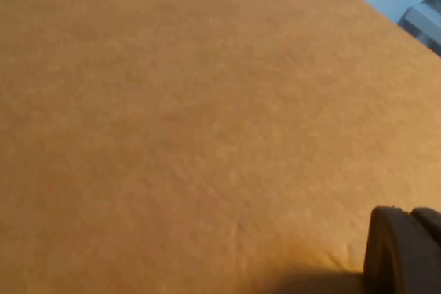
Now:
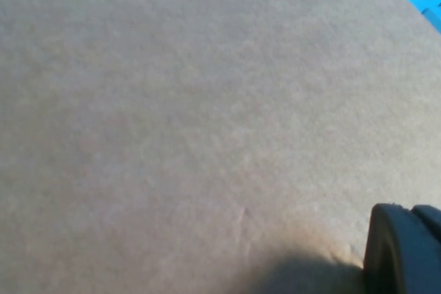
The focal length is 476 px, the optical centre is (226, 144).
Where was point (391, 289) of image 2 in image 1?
on the gripper
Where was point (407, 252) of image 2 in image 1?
on the gripper
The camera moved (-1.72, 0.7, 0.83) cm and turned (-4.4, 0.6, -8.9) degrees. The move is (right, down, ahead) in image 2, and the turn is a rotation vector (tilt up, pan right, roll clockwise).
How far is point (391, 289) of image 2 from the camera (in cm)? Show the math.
Same point in image 1: it moves with the camera, so can't triangulate
Estimated depth ≈ 7.9 cm
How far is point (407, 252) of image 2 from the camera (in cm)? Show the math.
Same point in image 1: it moves with the camera, so can't triangulate
Estimated depth ≈ 8.8 cm
